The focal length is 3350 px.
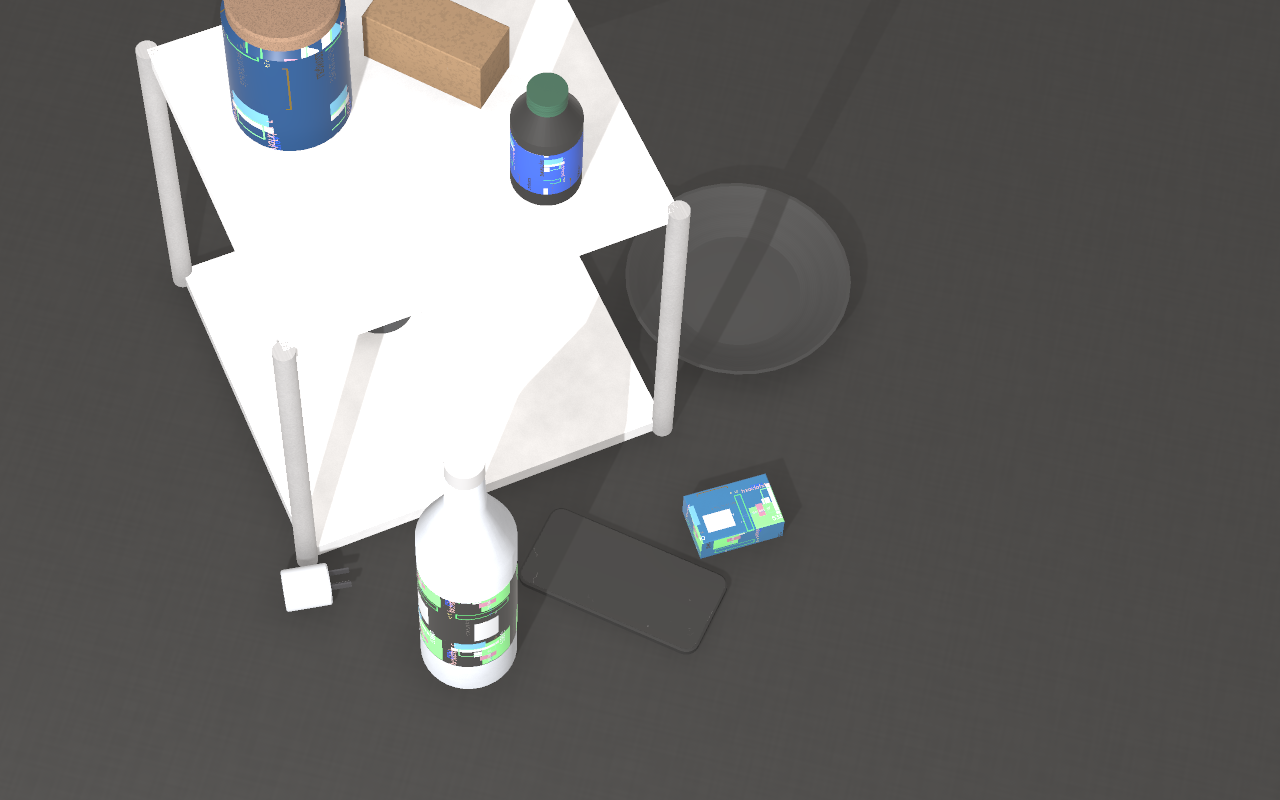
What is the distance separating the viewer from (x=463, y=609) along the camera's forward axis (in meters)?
2.502

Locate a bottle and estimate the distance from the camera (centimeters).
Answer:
[467,577], 246.0 centimeters

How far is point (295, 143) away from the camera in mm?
2464

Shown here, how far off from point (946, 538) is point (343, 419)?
0.498 m

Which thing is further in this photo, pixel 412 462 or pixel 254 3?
pixel 412 462

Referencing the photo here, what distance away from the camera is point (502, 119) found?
2.500m

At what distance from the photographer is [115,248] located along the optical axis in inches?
110.81

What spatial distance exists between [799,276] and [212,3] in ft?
1.901

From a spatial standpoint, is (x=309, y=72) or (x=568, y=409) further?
(x=568, y=409)

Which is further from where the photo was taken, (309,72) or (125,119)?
(125,119)

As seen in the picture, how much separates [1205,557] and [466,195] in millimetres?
689

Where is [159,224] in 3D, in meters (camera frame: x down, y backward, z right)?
(-0.148, -2.828, -0.405)

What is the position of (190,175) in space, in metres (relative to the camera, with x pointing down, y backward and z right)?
(-0.191, -2.854, -0.383)

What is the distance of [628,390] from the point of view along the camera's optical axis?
2.746 metres

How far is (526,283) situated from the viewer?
279.5 cm

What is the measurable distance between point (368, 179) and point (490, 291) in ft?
1.105

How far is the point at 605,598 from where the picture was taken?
2.657 metres

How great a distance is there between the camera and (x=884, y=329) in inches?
110.24
